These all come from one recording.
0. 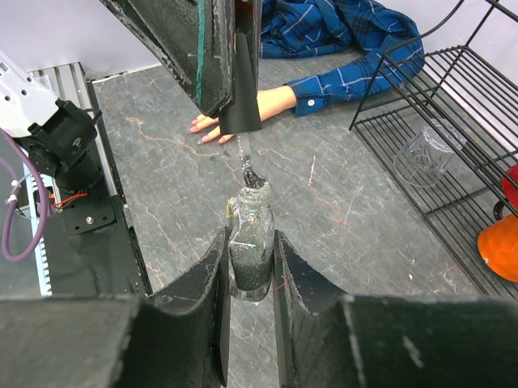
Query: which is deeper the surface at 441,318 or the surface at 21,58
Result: surface at 21,58
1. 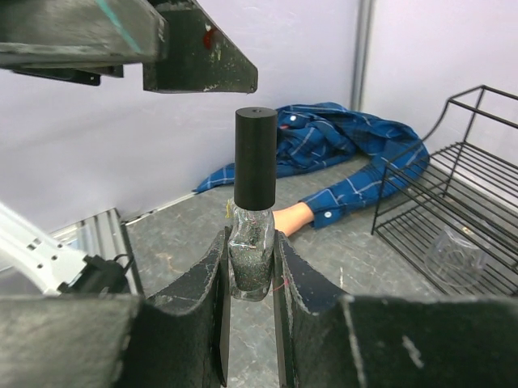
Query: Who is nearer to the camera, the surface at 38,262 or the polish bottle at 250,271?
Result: polish bottle at 250,271
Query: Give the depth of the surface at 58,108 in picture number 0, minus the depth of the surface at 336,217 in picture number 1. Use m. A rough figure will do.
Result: -0.24
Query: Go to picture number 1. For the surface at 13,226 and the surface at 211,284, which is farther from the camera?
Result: surface at 13,226
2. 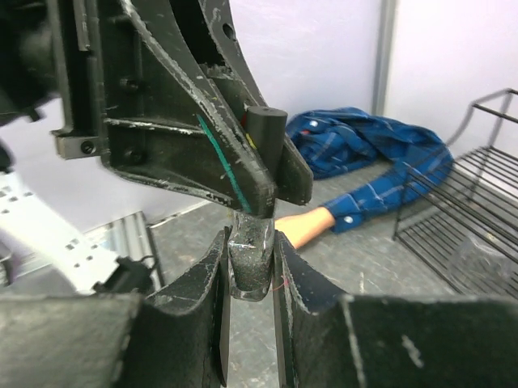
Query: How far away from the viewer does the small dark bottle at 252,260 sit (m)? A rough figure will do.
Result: 0.12
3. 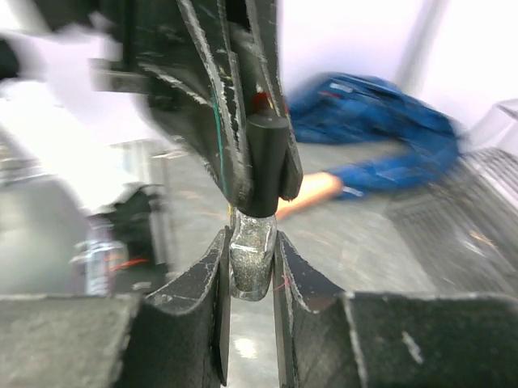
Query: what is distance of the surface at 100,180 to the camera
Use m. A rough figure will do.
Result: 0.45
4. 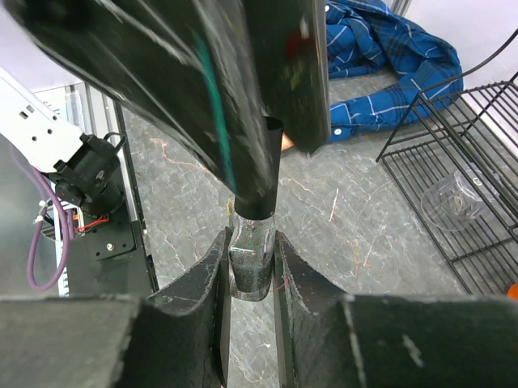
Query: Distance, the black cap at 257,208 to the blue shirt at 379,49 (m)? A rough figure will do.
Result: 0.68
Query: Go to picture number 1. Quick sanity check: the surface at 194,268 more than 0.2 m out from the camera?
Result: no
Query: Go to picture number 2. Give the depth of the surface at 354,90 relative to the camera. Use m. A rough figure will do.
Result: 0.87
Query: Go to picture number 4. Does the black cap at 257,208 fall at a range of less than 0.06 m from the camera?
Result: no
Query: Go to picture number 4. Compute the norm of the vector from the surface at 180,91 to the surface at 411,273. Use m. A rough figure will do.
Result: 0.50
